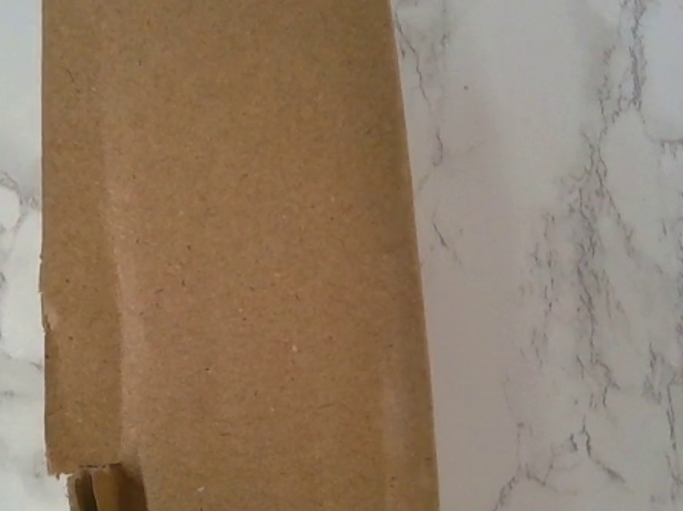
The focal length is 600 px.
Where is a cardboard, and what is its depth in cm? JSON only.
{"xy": [241, 265], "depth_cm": 7.7}
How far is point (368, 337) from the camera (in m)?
0.076
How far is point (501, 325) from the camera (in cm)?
26.1
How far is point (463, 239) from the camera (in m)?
0.266
